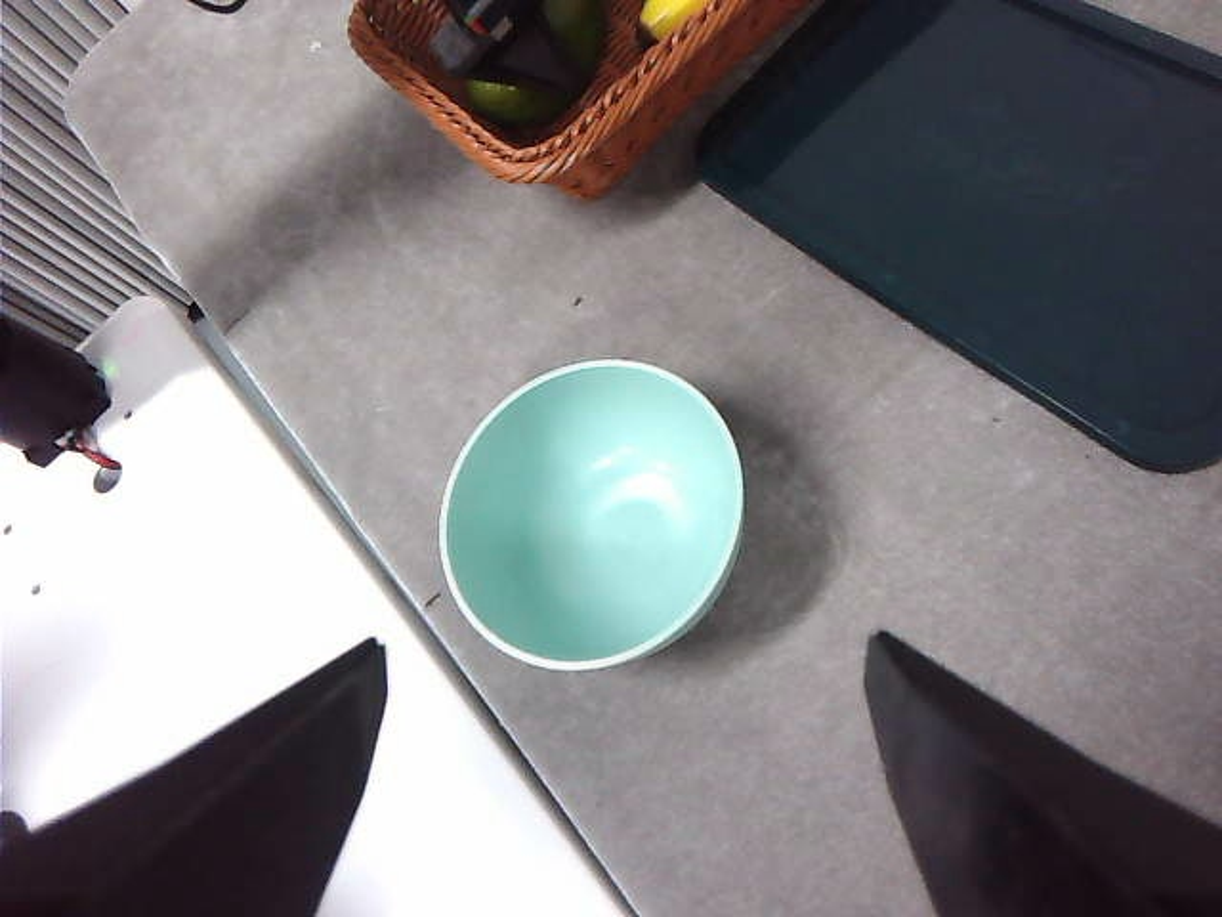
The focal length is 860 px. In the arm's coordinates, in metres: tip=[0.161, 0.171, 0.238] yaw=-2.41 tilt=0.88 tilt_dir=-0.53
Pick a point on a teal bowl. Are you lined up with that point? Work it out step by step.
Teal bowl: pixel (592, 507)
Going straight down, the gripper lands at: (836, 793)
Offset right in the image ≈ -0.091 m
Offset up in the image ≈ 0.118 m
Image right, in the arm's axes = (cos(yaw), sin(yaw)) = (cos(-2.41), sin(-2.41)) = (-0.744, -0.668)
Image up, in the arm's axes = (-sin(yaw), cos(yaw)) = (0.668, -0.744)
Move = offset right * image right + offset up * image up = -0.091 * (-0.744, -0.668) + 0.118 * (0.668, -0.744) = (0.147, -0.027) m
Goal = tip + move = (0.161, 0.171) + (0.147, -0.027) = (0.308, 0.144) m
Length of the move = sqrt(0.147^2 + (-0.027)^2) = 0.149 m
Lined up (within 0.02 m)? 0.149 >= 0.02, so no
